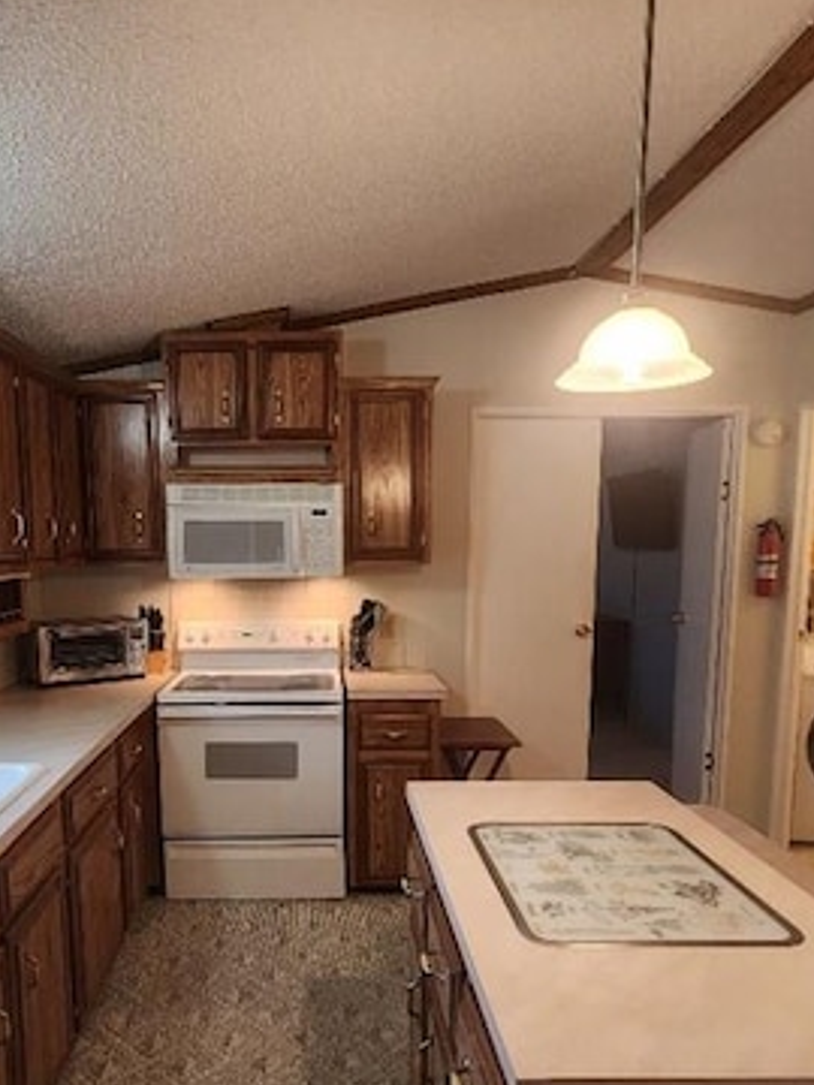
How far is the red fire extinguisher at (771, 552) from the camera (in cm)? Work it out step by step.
Endpoints: (770, 517), (767, 598)
Physical size ≈ 35.9 cm
Size in pixels = sqrt((770 - 767)^2 + (598 - 517)^2) = 81 px
Focal length ≈ 800 px
Distance = focal length * physical size / size in pixels = 800 * 35.9 / 81 = 354.6 cm
